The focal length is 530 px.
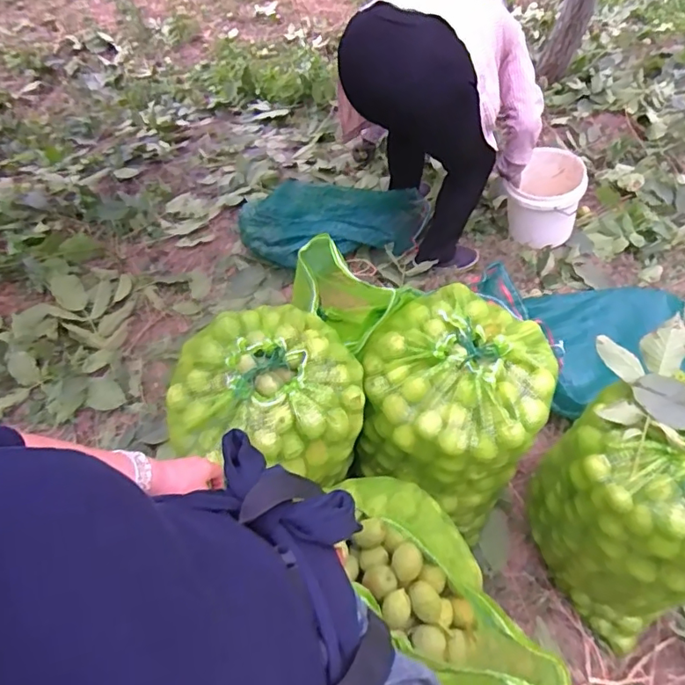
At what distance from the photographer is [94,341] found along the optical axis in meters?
1.658

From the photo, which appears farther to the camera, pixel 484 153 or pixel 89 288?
pixel 89 288

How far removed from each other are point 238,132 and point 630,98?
6.356 feet

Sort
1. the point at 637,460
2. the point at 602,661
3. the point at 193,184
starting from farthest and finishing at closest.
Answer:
the point at 193,184 → the point at 602,661 → the point at 637,460

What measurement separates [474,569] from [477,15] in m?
1.328

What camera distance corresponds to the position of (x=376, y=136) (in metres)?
1.992

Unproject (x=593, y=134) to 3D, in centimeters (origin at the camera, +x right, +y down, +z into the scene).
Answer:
(109.5, -90.6, 219.4)

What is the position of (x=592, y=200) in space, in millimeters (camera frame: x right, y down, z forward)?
(969, -555, 1985)

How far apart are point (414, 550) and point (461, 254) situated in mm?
1215

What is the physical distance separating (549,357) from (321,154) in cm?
171.1

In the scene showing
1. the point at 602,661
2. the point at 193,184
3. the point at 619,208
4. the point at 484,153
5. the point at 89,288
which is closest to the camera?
the point at 602,661

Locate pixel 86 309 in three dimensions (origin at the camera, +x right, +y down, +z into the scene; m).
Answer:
(-0.813, -0.112, 1.718)

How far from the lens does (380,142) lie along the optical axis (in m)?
2.031

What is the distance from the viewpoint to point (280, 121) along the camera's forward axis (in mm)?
2634

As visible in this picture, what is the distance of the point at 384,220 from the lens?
1.808 meters

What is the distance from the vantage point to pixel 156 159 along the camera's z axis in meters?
2.377

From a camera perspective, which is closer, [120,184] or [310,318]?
[310,318]

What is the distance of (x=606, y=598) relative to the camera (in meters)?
1.202

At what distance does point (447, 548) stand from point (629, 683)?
0.697m

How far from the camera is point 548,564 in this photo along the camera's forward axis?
1.308 metres

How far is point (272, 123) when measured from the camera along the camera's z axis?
104.11 inches

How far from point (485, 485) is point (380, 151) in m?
1.474

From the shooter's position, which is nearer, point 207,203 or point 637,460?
point 637,460
